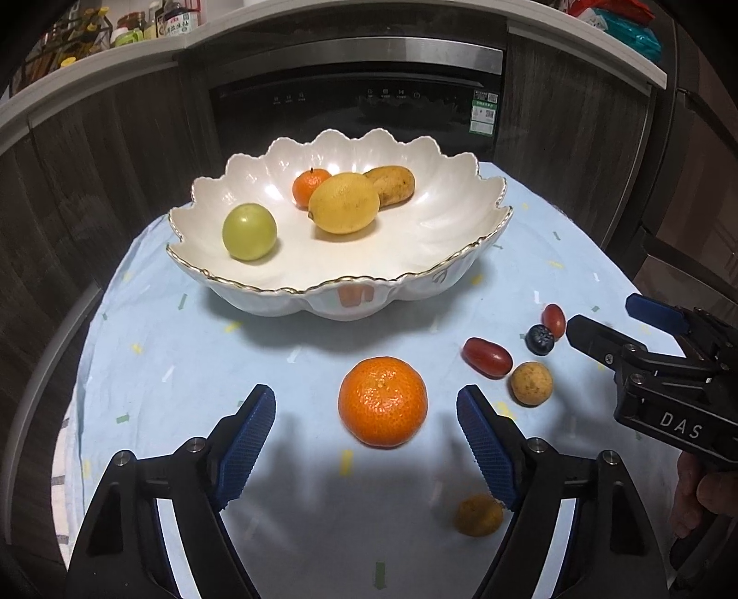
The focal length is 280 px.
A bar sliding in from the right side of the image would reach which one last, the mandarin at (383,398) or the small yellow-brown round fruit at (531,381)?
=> the mandarin
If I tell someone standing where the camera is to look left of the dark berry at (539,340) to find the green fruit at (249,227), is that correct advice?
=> yes
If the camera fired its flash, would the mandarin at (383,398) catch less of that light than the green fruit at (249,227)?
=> no
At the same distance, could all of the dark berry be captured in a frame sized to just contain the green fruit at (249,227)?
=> yes
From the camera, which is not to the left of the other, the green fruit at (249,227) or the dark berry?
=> the dark berry
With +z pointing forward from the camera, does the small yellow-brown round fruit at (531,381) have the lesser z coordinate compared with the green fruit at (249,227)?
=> yes
